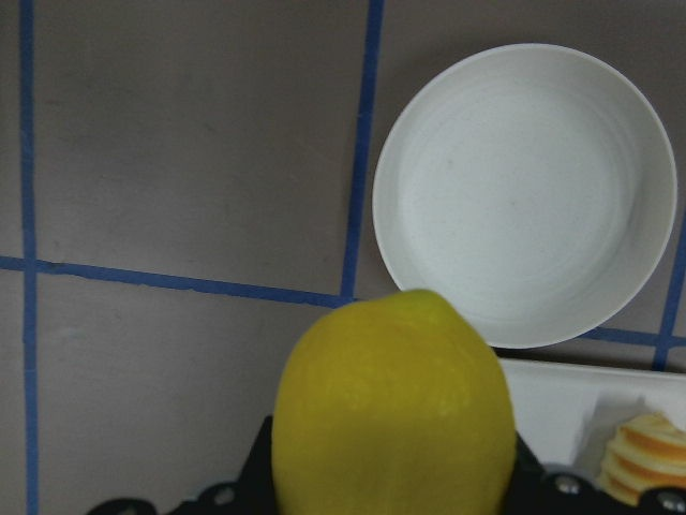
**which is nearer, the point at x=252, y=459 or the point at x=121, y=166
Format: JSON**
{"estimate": "point at x=252, y=459"}

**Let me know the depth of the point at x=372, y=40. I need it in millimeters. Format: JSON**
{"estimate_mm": 337}

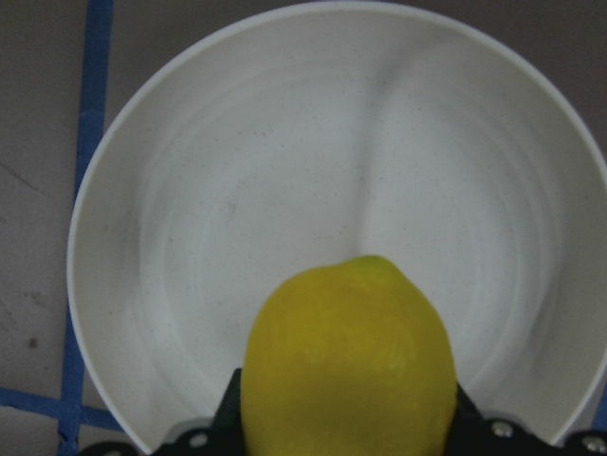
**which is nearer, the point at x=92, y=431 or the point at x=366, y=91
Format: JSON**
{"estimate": "point at x=366, y=91"}

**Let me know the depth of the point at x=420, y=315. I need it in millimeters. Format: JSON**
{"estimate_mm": 131}

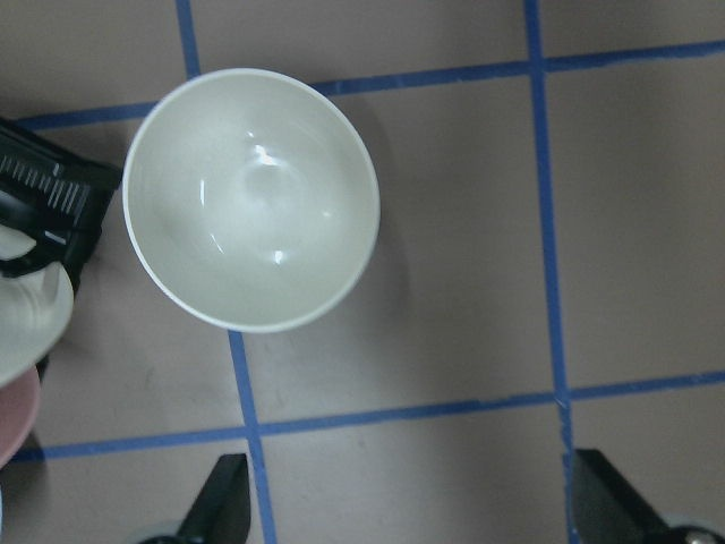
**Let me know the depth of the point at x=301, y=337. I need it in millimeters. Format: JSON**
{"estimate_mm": 397}

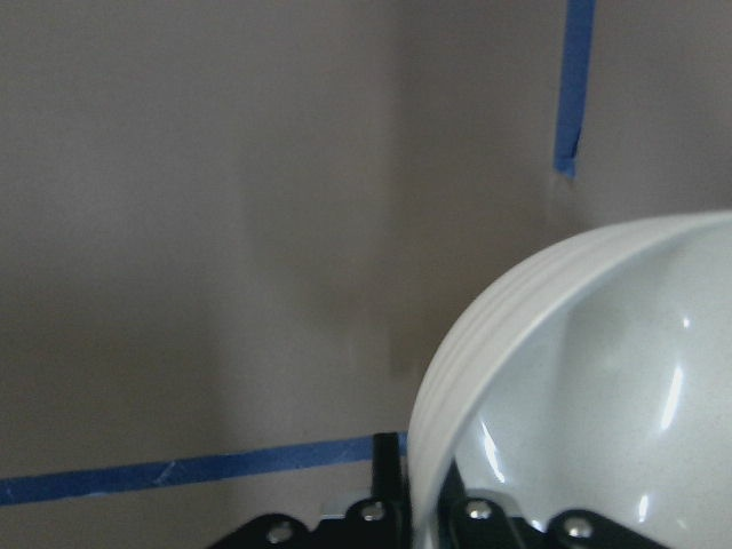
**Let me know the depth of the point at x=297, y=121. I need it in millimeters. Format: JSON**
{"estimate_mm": 160}

